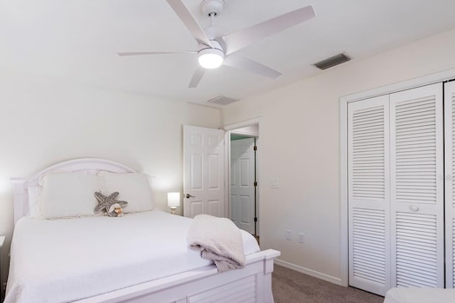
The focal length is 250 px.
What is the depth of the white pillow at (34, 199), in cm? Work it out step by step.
Opposite edges: (33, 186), (34, 217)
True size ~ 32.7 cm
Size in the image = sqrt((34 - 33)**2 + (217 - 186)**2) = 31 px
Distance from the camera = focal length * true size / size in the image = 250 * 32.7 / 31 = 263.7 cm
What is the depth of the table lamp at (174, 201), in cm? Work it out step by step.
Opposite edges: (173, 191), (173, 213)
True size ~ 30.6 cm
Size in the image = 213 - 191 = 22 px
Distance from the camera = focal length * true size / size in the image = 250 * 30.6 / 22 = 347.7 cm
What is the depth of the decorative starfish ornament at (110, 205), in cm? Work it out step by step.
Opposite edges: (96, 204), (127, 204)
True size ~ 32.9 cm
Size in the image = 127 - 96 = 31 px
Distance from the camera = focal length * true size / size in the image = 250 * 32.9 / 31 = 265.3 cm
